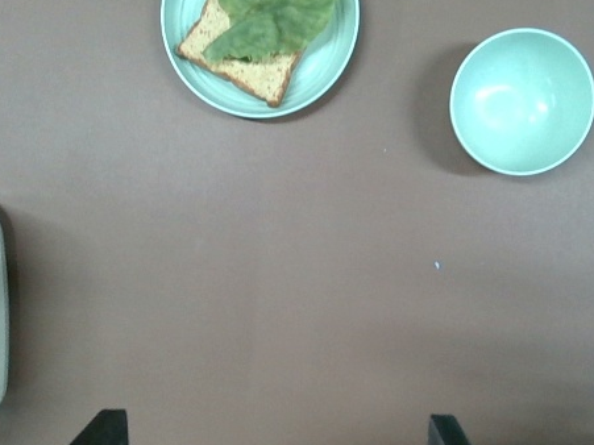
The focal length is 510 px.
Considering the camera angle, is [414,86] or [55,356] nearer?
[414,86]

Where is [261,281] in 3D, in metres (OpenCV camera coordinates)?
(-0.039, 0.065, 0.559)

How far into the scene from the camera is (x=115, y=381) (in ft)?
1.895

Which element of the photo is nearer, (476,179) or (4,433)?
(476,179)

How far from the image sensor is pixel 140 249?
22.32 inches

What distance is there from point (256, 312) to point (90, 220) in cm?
21.0

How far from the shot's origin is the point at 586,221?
1.736ft

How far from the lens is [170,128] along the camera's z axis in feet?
1.827

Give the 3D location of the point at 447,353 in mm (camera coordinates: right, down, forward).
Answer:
(165, 144, 548)

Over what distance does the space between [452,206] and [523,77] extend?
14.5 centimetres

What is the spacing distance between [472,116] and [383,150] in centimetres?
9.4

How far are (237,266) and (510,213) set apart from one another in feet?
0.976

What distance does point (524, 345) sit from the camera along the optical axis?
0.541 meters

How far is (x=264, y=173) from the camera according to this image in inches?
21.74

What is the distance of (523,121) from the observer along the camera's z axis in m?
0.516

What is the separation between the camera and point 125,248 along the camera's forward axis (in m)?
0.568

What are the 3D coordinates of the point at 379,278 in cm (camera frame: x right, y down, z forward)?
(9.0, 6.1, 54.9)

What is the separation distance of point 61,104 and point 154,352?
29.0cm

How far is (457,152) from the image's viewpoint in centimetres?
53.6

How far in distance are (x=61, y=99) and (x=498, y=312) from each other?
1.728 feet
